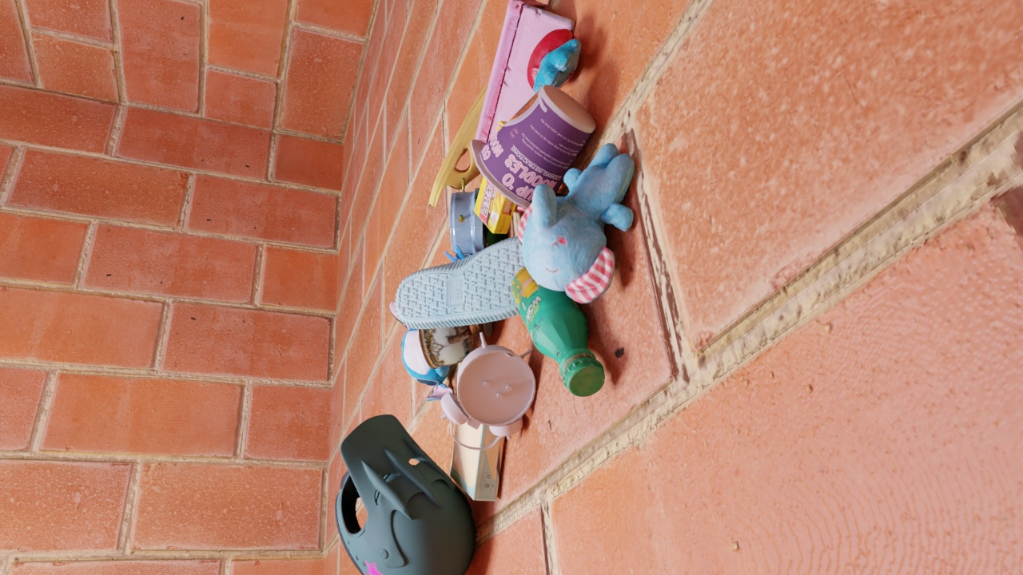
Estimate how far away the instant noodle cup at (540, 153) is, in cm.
92.4
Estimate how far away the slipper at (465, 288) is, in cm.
104.8
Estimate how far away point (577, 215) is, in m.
0.772
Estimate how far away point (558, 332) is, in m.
0.829
